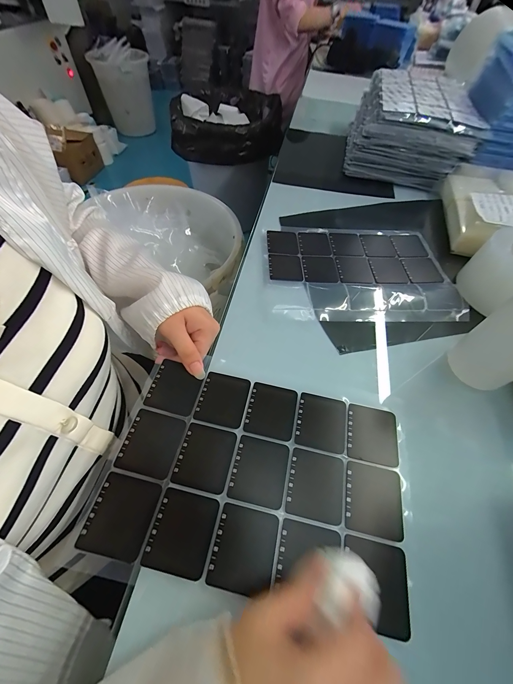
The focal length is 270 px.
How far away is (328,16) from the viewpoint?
125.1 cm

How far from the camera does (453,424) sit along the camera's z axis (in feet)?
1.232

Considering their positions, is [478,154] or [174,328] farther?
[478,154]

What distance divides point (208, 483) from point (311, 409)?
124 millimetres

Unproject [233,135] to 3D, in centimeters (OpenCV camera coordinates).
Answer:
(-9.4, -85.8, 111.2)

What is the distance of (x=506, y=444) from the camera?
1.096ft

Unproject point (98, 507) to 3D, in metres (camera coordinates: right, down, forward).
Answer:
(-0.132, 0.139, 0.223)

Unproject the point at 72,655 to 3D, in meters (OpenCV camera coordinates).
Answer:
(-0.153, 0.261, 0.222)

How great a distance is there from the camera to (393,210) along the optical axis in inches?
21.12

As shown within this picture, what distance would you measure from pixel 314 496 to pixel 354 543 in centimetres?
4.5

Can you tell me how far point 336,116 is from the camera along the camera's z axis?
75.1 centimetres

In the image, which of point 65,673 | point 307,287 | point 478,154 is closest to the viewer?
point 65,673

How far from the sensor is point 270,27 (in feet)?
4.119

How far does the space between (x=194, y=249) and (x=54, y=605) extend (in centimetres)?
80.1

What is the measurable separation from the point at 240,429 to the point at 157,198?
2.700 ft

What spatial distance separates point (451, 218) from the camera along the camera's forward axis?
438mm

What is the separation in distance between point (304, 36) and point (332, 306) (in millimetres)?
1910

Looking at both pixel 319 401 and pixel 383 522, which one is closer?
pixel 383 522

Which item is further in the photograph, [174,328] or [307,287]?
[307,287]

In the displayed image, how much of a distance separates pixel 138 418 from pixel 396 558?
10.09 inches

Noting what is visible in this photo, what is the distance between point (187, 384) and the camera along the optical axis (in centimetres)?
29.2

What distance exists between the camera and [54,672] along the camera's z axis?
0.684ft

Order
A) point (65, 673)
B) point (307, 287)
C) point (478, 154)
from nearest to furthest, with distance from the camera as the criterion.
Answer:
point (65, 673) → point (307, 287) → point (478, 154)
